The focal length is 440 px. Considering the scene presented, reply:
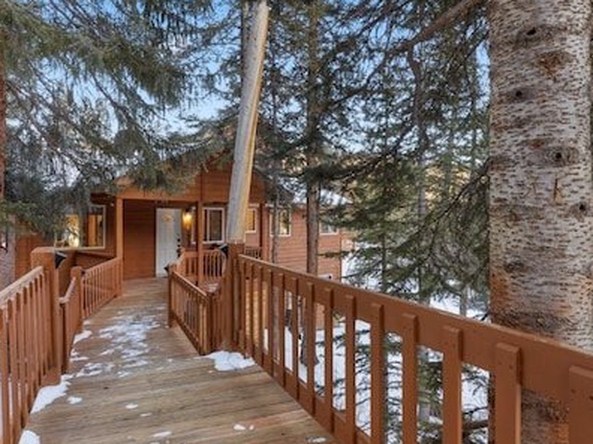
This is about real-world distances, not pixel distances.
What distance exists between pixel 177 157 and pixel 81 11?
2.88m

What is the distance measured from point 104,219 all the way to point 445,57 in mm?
11467

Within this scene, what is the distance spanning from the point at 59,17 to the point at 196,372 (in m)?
5.18

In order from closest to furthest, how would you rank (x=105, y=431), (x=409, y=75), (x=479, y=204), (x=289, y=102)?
1. (x=105, y=431)
2. (x=479, y=204)
3. (x=409, y=75)
4. (x=289, y=102)

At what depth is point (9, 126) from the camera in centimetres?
792

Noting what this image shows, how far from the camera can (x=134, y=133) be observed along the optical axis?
6.35 metres

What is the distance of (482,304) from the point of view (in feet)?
43.9

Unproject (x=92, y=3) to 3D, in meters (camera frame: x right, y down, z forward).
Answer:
(-2.95, -3.14, 6.06)

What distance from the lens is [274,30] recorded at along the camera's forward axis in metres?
10.7

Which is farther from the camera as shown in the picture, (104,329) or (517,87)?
(104,329)

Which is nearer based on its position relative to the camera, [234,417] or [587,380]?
[587,380]

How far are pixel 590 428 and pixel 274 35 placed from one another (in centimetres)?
1068

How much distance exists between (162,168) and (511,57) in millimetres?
6294

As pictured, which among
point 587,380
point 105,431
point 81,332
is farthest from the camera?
point 81,332

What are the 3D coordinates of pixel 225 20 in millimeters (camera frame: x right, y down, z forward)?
(-1811, -5008, 10774)

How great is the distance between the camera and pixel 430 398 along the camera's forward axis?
667 cm

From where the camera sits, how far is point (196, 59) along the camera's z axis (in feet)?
32.4

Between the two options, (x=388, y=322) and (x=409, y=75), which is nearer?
(x=388, y=322)

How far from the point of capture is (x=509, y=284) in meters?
2.18

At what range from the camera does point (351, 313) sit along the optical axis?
2.39 meters

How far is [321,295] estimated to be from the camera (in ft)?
9.02

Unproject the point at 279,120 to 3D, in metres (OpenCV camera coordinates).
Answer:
(-0.52, -2.74, 11.81)

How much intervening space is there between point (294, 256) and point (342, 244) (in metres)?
3.12
